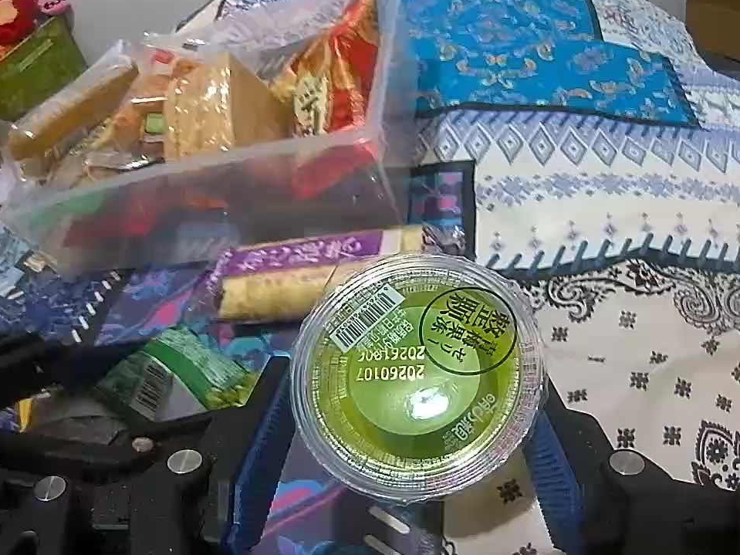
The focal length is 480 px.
**Question:** Ignore everything else; how wide is the round green-lidded cup @ column 417, row 368?
(A) 5.8 cm
(B) 2.7 cm
(C) 12.6 cm
(D) 27.2 cm
**Answer:** A

**Question:** Pick the nearer of the round green-lidded cup @ column 417, row 368 and the patterned bedspread @ column 644, row 194.
(A) the round green-lidded cup
(B) the patterned bedspread
**Answer:** A

